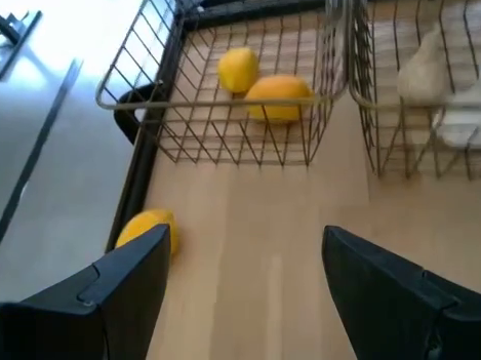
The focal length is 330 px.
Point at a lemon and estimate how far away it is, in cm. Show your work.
Location: (238, 63)
Edges: (238, 48), (238, 92)
Size in the image = 92 − 48 = 44 px
Physical size ≈ 5.3 cm
Depth = focal length × physical size / size in the image = 330 × 5.3 / 44 = 39.8 cm
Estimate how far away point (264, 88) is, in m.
0.36
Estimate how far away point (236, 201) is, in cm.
35.1
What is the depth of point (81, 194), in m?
1.59
